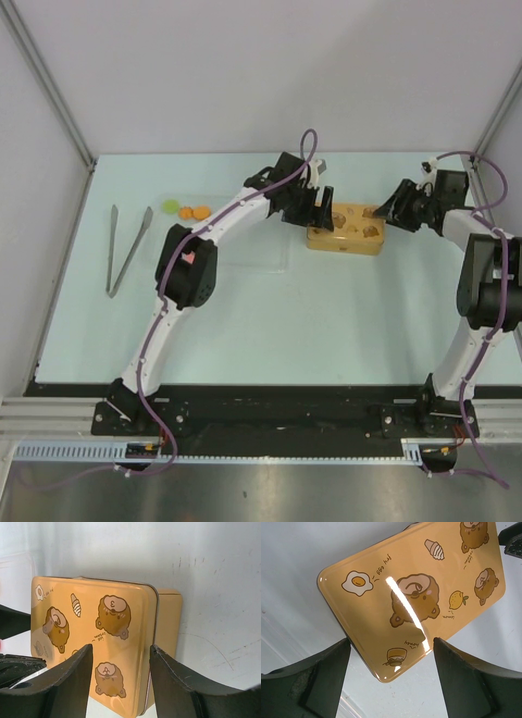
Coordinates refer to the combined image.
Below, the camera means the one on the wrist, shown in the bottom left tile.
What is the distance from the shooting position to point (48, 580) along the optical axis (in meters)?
0.233

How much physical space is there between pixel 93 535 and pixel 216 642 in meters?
0.195

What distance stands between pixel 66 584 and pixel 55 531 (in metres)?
0.140

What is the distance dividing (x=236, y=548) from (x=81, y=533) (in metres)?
0.192

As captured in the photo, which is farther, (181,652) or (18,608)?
(18,608)

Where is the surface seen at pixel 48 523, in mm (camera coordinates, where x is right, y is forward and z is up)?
(-129, 309, 152)

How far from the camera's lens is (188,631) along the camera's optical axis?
0.191 metres

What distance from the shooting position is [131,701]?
16.8cm

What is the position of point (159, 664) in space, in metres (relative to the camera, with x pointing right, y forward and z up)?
(0.016, 0.110, -0.024)

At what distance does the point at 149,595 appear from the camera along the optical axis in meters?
0.155

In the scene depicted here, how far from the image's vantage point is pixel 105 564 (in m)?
0.245

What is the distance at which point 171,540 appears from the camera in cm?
19.3

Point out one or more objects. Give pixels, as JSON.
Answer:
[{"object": "clear flat tray", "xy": [11, 574]}]

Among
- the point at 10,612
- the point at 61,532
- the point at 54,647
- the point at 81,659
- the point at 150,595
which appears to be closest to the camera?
the point at 81,659

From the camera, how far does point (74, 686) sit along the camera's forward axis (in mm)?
91

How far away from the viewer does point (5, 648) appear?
17.96 inches

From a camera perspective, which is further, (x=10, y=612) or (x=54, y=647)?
(x=10, y=612)

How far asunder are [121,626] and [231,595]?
0.311ft
